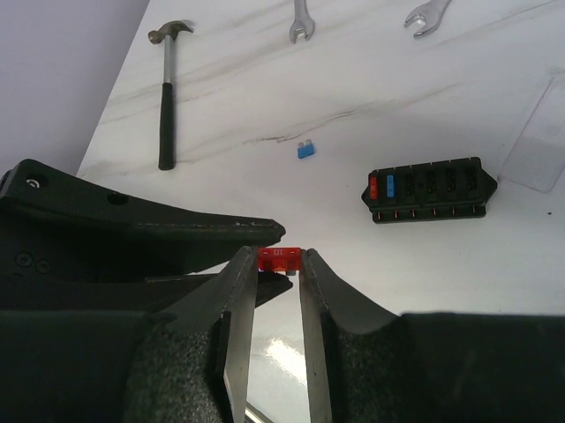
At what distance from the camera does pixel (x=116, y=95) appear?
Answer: Seen from the camera, pixel (x=116, y=95) lies at a depth of 59.7 cm.
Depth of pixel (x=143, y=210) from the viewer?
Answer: Seen from the camera, pixel (x=143, y=210) lies at a depth of 16.1 cm.
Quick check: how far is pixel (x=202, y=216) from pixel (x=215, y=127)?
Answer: From pixel (x=202, y=216) to pixel (x=215, y=127) it is 32.3 cm.
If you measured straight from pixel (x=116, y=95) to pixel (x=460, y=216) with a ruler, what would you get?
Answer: The distance of pixel (x=116, y=95) from pixel (x=460, y=216) is about 57.6 cm.
